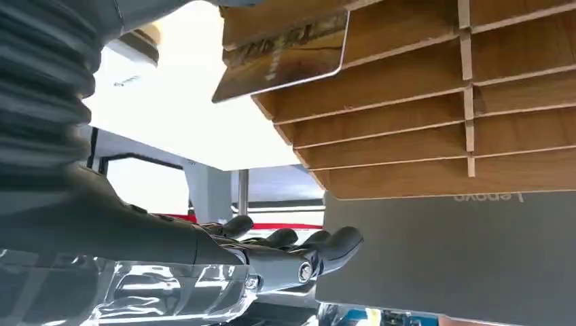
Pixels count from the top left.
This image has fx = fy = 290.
From the camera's point of view, is the point at column 491, row 42 more than 20cm away?
No.

How far is the grey laptop lid at pixel column 449, row 251 to the point at column 524, row 92?
21.2cm.

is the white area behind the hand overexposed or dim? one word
overexposed

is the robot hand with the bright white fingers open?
its fingers are black, not white

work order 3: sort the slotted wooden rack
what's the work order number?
the work order number is 3.

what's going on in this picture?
a black robot hand reaches in from the left near a wooden rack with slots and a grey lenovo surface, with a bright white area behind.

Would you say the point at column 481, row 102 or the grey laptop lid at pixel column 449, row 251 is farther from the camera?
The grey laptop lid at pixel column 449, row 251.

distance from camera to the point at column 524, row 92?
13.9cm.

